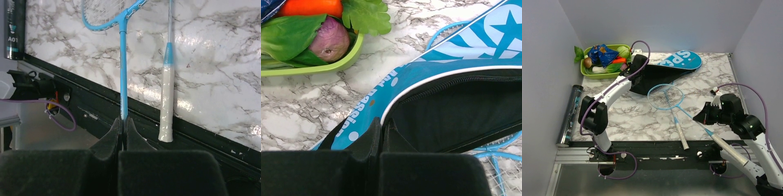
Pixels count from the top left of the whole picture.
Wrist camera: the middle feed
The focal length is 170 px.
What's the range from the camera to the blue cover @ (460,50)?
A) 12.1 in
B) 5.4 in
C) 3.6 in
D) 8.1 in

A) 12.1 in

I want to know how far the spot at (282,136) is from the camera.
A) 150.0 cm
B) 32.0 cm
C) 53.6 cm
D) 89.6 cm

B) 32.0 cm

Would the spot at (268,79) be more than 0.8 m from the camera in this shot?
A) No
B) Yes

A) No

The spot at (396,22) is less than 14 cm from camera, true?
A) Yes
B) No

B) No

